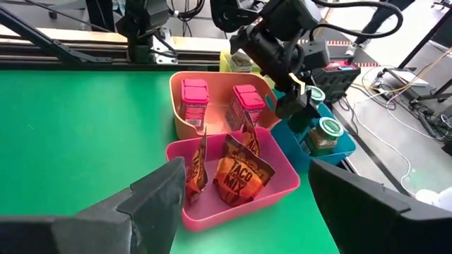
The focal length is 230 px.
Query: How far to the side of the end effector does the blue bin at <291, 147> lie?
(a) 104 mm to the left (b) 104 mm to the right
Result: b
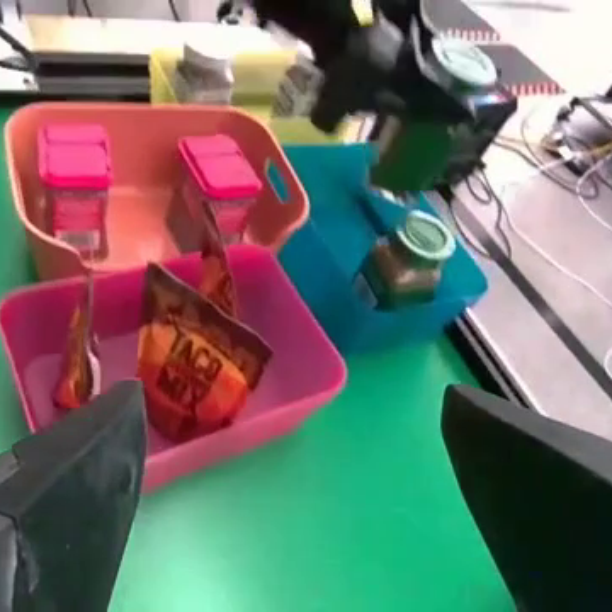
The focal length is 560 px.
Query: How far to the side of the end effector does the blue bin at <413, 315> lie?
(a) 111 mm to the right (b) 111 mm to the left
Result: a
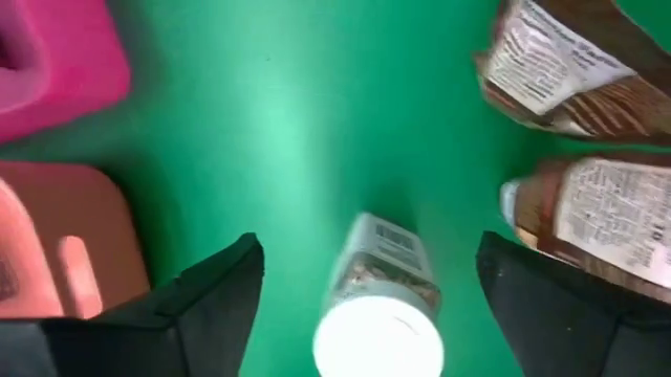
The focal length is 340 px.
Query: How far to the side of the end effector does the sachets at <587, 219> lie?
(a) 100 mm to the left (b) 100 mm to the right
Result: b
